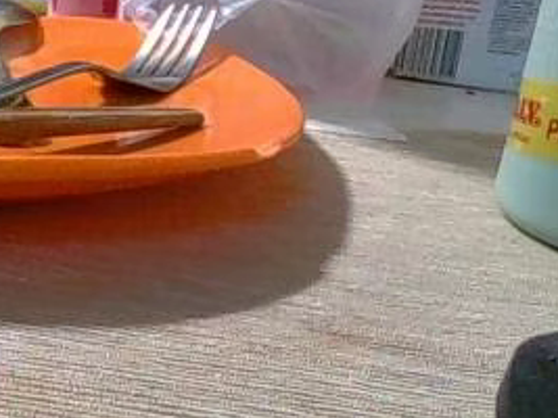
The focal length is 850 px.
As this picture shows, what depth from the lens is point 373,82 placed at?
0.350 metres

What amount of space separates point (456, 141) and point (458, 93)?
12.5cm

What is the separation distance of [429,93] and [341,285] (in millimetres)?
248

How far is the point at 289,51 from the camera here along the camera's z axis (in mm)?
332

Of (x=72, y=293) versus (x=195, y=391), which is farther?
(x=72, y=293)

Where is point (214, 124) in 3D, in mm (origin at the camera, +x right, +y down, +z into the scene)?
(-19, -24, 248)

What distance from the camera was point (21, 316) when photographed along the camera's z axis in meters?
0.138

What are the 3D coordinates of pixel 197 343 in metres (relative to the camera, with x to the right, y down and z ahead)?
(-0.014, 0.022, 0.138)

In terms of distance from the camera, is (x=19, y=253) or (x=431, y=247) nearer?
(x=19, y=253)

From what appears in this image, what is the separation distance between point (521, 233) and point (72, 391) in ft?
0.448

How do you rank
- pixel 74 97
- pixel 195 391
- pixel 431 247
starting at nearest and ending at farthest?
pixel 195 391 → pixel 431 247 → pixel 74 97

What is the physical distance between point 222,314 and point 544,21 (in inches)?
4.71

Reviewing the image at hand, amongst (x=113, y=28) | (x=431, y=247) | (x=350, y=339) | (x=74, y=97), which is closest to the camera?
(x=350, y=339)

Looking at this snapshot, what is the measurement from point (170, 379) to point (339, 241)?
0.077 metres

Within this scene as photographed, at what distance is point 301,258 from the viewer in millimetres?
181

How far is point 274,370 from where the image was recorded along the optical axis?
13.3 centimetres

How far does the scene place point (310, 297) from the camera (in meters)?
0.162

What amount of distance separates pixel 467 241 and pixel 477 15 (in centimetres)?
24.7

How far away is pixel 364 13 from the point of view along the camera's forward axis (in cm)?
33.5

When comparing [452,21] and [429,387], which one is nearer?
[429,387]

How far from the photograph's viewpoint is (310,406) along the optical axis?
124 mm

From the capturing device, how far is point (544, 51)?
21.7 centimetres

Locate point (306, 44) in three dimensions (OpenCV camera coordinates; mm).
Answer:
(9, -62, 333)
